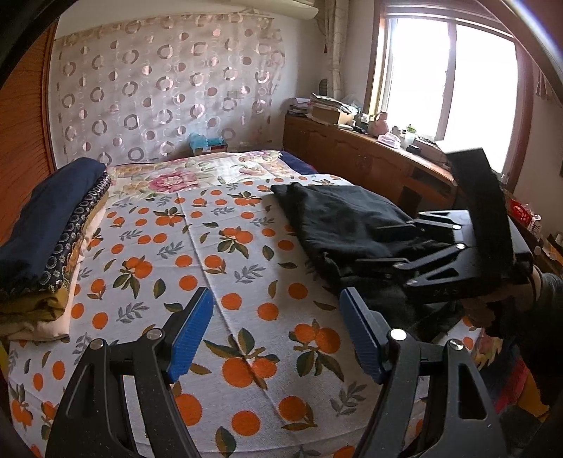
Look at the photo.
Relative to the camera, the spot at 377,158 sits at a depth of 1.320 metres.
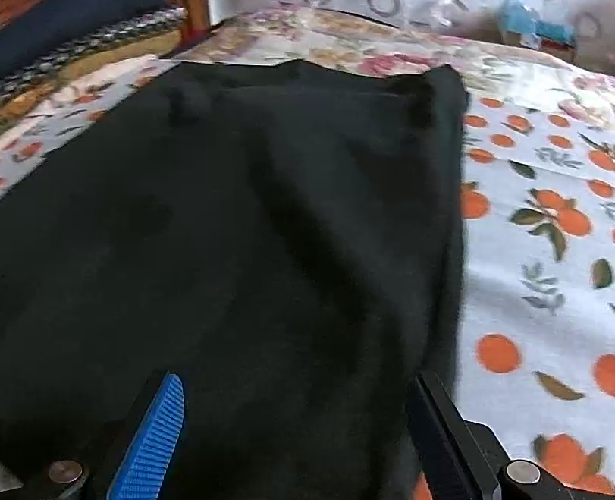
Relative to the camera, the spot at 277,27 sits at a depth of 1.241 metres.
